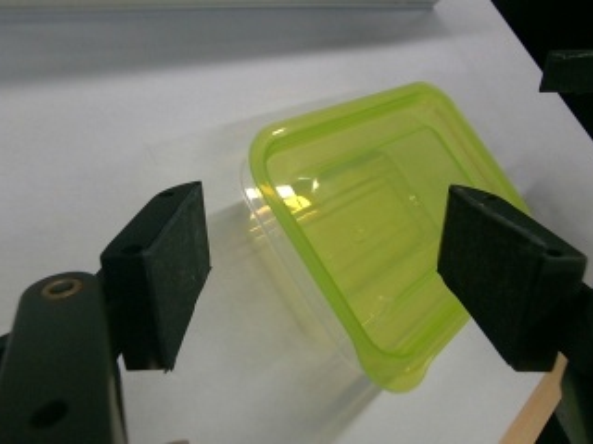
The z-distance from the camera to the surface at (386, 204) is 9.8 in.
Between the surface at (82, 137) and the surface at (297, 61), the object deeper in the scene is the surface at (297, 61).
Of the surface at (540, 187) and the surface at (484, 276), the one farther from the camera is the surface at (540, 187).
The range from the camera to the surface at (529, 267) is 3.0 in.
The range from the camera to the surface at (130, 419) is 5.6 in.
